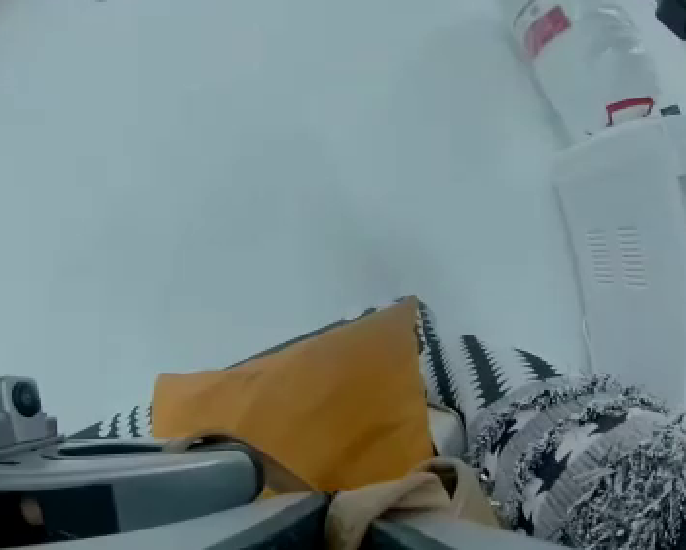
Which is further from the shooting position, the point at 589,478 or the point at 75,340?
the point at 75,340

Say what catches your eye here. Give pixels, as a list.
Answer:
- water dispenser [638,275]
- bunched tan strap [353,519]

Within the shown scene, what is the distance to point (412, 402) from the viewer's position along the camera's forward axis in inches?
12.65

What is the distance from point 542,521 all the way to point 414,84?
0.842 metres

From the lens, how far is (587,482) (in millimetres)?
148

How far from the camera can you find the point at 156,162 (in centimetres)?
65.7

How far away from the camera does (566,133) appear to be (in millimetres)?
668

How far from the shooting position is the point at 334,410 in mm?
338

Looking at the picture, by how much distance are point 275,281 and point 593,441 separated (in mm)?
626

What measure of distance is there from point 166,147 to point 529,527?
3.070ft

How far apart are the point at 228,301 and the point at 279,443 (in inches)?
16.15

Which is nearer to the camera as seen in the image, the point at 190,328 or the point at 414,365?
the point at 414,365

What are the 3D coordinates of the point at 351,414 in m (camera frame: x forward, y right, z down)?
(0.328, 0.012, 0.168)

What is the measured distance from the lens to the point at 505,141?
0.690 meters

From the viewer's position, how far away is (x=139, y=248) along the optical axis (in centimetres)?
65.3

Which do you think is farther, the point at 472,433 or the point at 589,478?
the point at 472,433

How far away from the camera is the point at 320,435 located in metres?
0.324

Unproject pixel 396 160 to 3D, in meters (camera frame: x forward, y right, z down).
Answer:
(0.682, 0.122, -0.264)
